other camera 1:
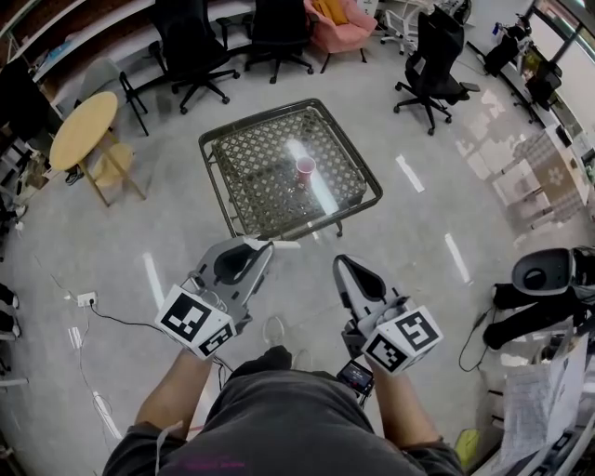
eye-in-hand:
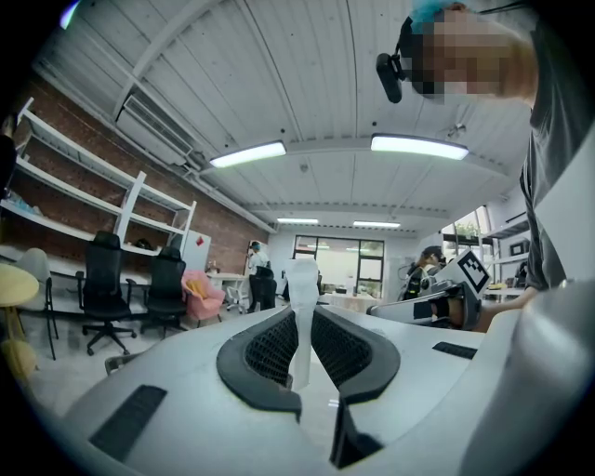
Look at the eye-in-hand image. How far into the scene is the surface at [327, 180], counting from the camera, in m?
approx. 2.52 m
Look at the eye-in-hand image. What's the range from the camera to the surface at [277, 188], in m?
approx. 3.07 m
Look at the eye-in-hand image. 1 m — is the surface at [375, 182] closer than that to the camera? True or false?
false
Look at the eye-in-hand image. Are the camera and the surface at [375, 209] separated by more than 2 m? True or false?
true
